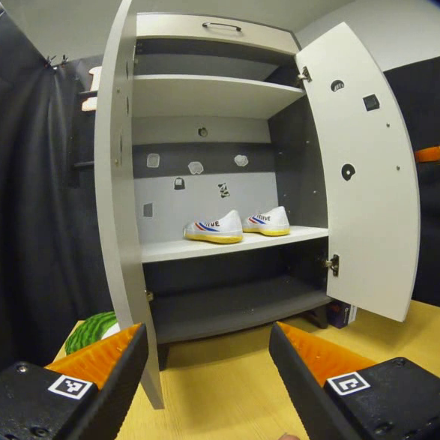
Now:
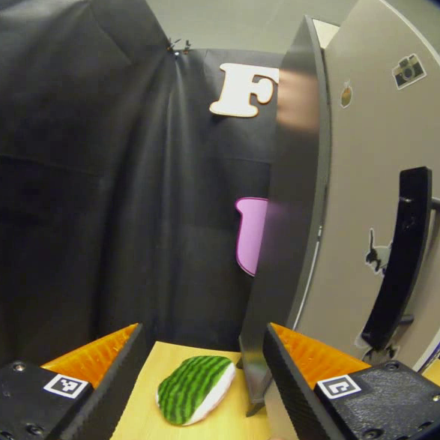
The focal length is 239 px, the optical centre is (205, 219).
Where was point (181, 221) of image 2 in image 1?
[69, 207]
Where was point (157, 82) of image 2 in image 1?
[35, 97]
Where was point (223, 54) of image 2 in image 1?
[93, 60]
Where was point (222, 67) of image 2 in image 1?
[91, 72]
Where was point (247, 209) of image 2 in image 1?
hidden
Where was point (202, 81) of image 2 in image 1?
[75, 87]
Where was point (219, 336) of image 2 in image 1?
hidden
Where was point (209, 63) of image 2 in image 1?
[80, 70]
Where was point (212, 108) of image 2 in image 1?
[83, 107]
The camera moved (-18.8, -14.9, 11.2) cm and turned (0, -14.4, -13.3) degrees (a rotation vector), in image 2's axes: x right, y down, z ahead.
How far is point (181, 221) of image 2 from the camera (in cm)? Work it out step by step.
In image 1: (69, 207)
Lens distortion: too large to triangulate
Depth by eye ≈ 77.0 cm
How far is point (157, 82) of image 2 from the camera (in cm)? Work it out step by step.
In image 1: (35, 97)
Lens distortion: too large to triangulate
Depth by eye ≈ 65.9 cm
